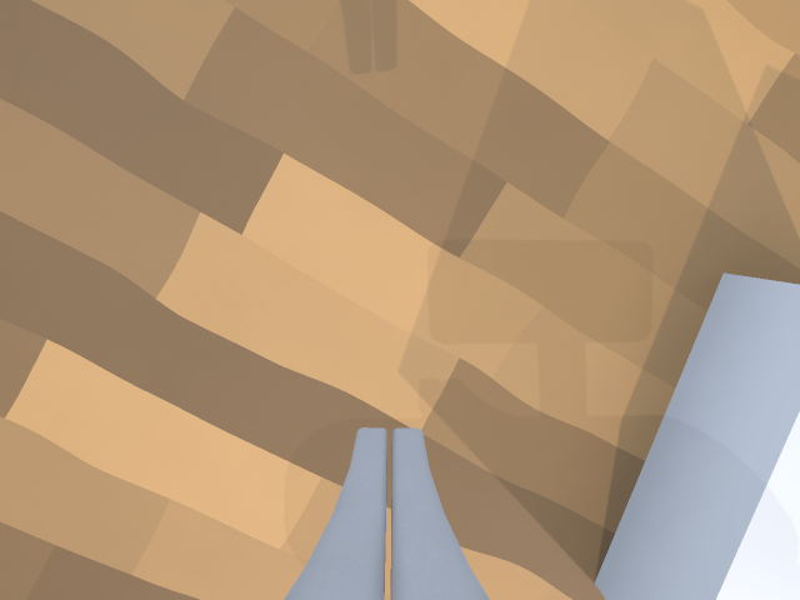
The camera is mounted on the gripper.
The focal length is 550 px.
Question: Gripper needs to face the block at 721,463. What's the shift across and up/down? (Unit: cm) A rough figure will do.
Answer: Right by 10 centimeters / down by 4 centimeters.

Question: Estimate the left/right move needed to align the gripper with point 648,213. (Unit: cm) A rough figure will do.
Answer: Right by 9 centimeters.

Question: For point 253,379, what's the left/right correction for the gripper? (Unit: cm) A rough figure will do.
Answer: Left by 5 centimeters.

Question: Point 334,265, left or right of the fingertips, and how much? (Unit: cm) A rough figure will do.
Answer: Left by 2 centimeters.

Question: Suppose you drive the end effector forward by 2 centimeters. Would you still come up short of the block at 721,463? Answer yes or no.
Answer: Yes.

